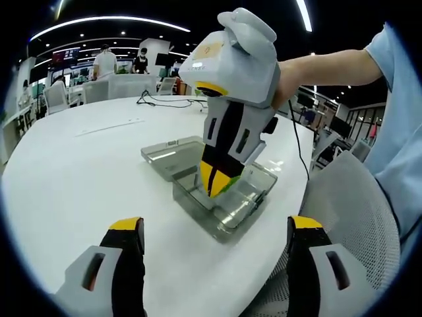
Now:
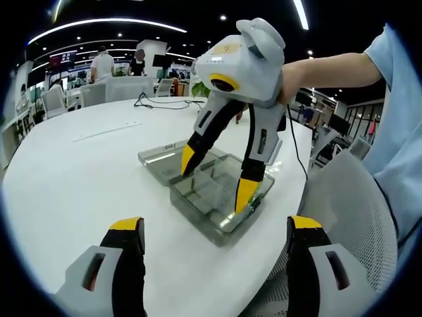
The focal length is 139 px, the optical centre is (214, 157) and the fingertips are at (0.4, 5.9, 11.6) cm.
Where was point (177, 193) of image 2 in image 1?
[180, 188]
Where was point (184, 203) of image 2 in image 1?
[188, 199]
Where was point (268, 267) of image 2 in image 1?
[270, 266]
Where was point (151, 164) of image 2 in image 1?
[155, 161]
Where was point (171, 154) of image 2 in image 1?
[174, 151]
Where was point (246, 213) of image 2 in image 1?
[249, 210]
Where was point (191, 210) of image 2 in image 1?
[194, 205]
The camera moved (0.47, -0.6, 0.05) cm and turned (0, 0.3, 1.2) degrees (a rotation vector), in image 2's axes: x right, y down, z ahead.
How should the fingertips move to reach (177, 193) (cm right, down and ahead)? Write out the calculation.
Same point in image 1: (180, 188)
Lens distortion: small
With the camera's turn undone = (180, 188) rotated by (0, -0.3, -1.2) degrees = (180, 189)
Disparity in y = 189 - 193 = -4 px, too small to triangulate
Depth by eye ≈ 18.0 cm
Right of the camera ≈ -5.1 cm
Down from the camera ≈ 4.8 cm
From the fingertips = (right, down, depth) - fingertips = (-5.1, 4.8, 18.0) - (0.4, 5.9, 11.6) = (-5.5, -1.1, 6.4) cm
Between the fingers? no
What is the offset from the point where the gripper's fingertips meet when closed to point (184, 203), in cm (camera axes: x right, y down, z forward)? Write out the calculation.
Same point in image 1: (188, 199)
Lens distortion: small
With the camera's turn undone = (188, 199) rotated by (0, -0.3, -1.2) degrees = (188, 200)
Disparity in x = 188 - 184 = 4 px, too small to triangulate
Depth by eye ≈ 17.7 cm
Right of the camera ≈ -4.0 cm
Down from the camera ≈ 6.2 cm
From the fingertips = (right, down, depth) - fingertips = (-4.0, 6.2, 17.7) - (0.4, 5.9, 11.6) = (-4.4, 0.3, 6.1) cm
Between the fingers? no
